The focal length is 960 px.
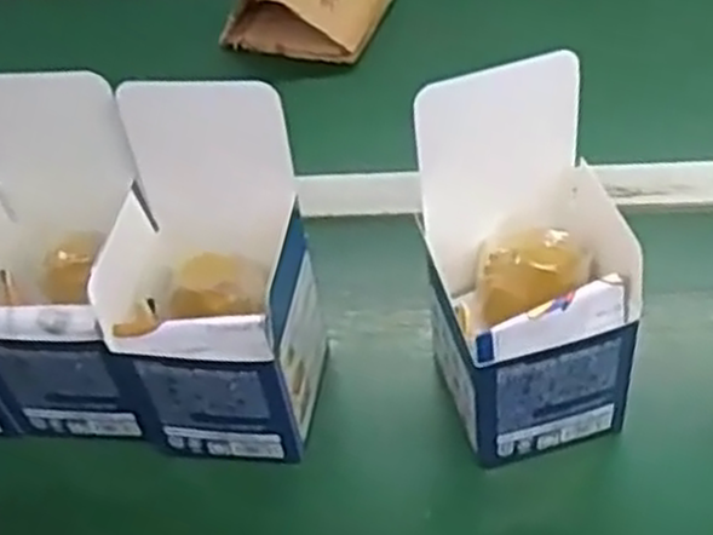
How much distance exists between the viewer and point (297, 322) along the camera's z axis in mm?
493

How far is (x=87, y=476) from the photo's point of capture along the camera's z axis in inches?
20.68

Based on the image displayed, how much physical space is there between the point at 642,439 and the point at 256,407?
22.0 centimetres

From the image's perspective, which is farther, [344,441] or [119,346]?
[344,441]

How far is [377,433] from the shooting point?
0.548 meters

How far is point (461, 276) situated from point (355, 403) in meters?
0.105

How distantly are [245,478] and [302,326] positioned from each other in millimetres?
100

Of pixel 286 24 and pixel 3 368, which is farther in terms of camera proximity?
pixel 286 24

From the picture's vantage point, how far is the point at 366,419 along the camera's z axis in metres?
0.549

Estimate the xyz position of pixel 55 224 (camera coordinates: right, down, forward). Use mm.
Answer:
(-166, -24, 531)

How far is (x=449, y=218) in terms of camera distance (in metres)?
0.478

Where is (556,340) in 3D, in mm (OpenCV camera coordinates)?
(92, 34, 439)

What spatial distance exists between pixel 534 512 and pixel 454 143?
8.68 inches

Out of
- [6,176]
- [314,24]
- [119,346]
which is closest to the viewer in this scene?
[119,346]

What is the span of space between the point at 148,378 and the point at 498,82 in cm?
22.3

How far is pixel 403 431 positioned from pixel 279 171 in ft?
0.570

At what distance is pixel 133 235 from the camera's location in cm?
49.0

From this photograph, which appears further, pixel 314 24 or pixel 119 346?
pixel 314 24

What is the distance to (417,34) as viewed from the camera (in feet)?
2.723

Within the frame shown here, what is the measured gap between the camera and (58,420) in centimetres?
53.4

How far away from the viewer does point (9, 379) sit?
1.661 ft

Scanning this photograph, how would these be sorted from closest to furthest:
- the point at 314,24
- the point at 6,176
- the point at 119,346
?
1. the point at 119,346
2. the point at 6,176
3. the point at 314,24

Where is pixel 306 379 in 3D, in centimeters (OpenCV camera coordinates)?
(-2.6, 6.0, 51.1)
